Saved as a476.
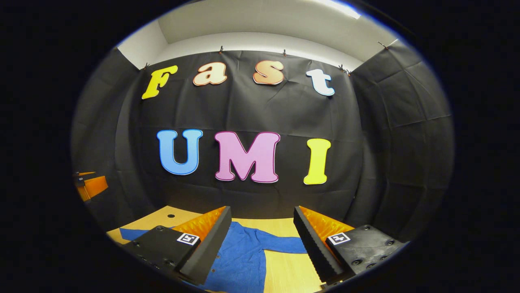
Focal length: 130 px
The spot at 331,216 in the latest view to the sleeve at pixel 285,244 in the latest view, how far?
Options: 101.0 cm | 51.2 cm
51.2 cm
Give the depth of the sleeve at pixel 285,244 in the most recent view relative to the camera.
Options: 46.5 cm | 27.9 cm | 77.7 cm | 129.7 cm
46.5 cm
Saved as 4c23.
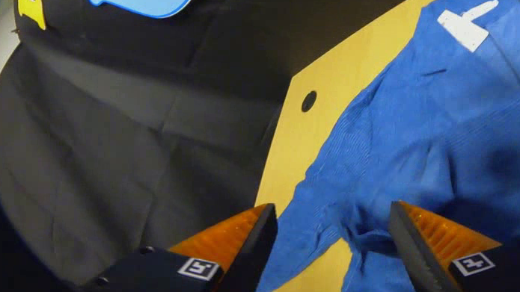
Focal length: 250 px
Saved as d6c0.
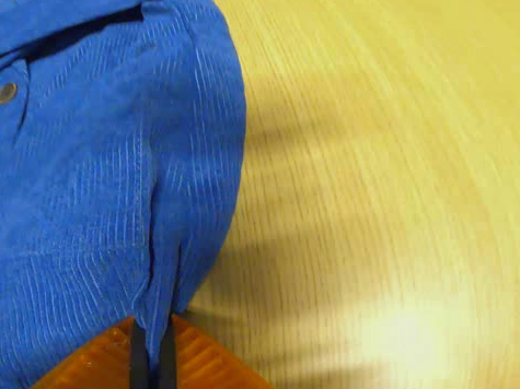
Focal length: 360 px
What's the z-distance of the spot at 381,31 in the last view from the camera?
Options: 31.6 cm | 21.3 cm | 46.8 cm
21.3 cm
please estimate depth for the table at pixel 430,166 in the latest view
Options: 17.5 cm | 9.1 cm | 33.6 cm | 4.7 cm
17.5 cm
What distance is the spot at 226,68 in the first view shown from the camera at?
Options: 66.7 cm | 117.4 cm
66.7 cm
